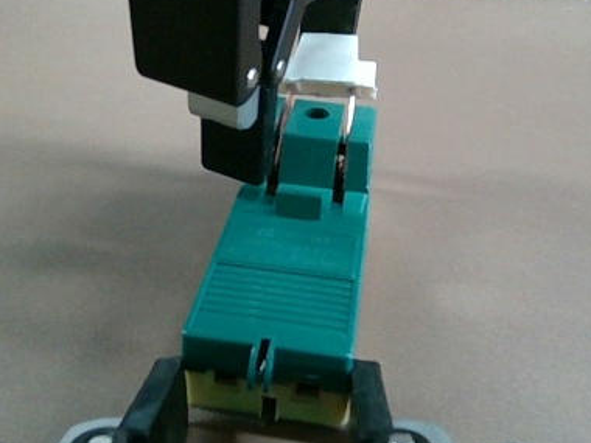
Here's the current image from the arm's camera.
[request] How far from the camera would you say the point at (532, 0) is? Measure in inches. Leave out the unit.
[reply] 19.4
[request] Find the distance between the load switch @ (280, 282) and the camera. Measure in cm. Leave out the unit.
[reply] 16.4
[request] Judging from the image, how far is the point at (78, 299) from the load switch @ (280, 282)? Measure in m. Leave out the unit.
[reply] 0.075
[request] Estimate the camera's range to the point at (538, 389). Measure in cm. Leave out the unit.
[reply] 17.5
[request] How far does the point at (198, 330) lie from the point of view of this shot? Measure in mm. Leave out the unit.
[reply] 150
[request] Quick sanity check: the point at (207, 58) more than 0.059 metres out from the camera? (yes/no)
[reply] yes
